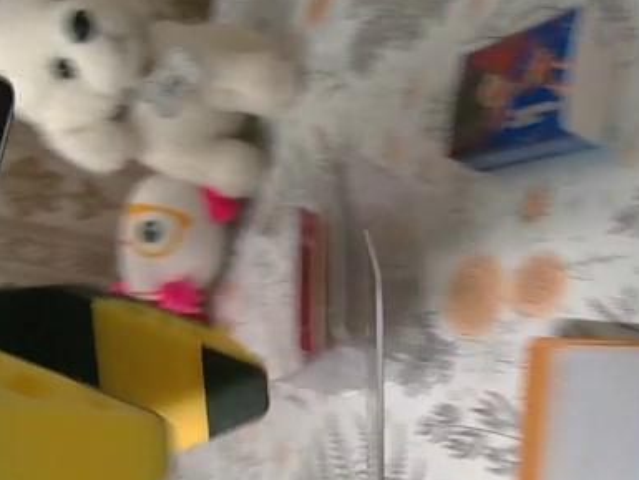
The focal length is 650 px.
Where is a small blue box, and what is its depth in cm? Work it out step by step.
Position in the image: (536, 93)
Endpoints: (457, 102), (618, 71)
Size in pixels = sqrt((618 - 457)^2 + (102 - 71)^2) = 164 px
Actual size: about 7.2 cm
Distance from the camera = focal length * actual size / size in pixels = 650 * 7.2 / 164 = 28.5 cm
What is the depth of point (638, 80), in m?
0.256
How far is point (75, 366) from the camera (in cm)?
19.9
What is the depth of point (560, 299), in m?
0.275
